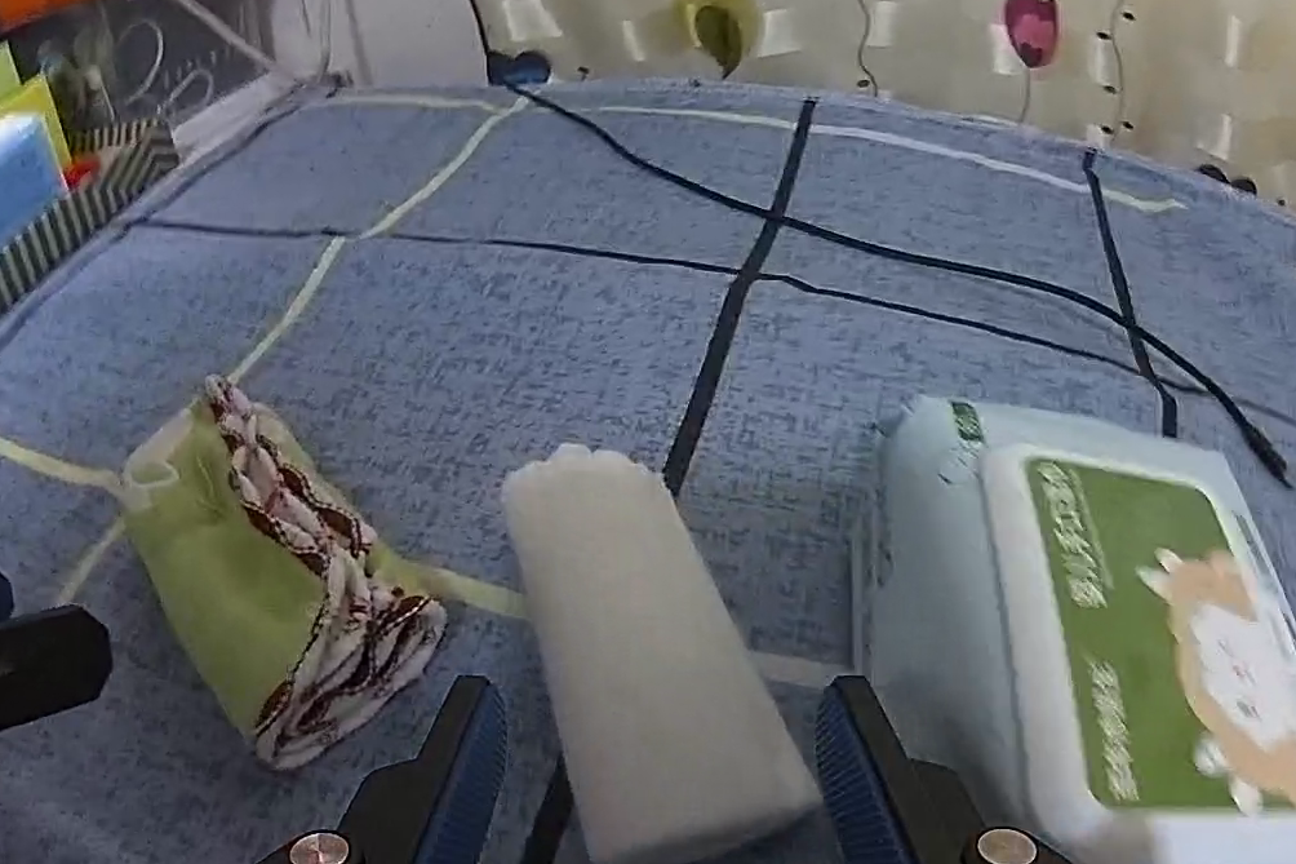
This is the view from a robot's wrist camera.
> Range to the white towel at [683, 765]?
It's 155 mm away.
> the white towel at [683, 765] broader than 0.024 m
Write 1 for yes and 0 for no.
1
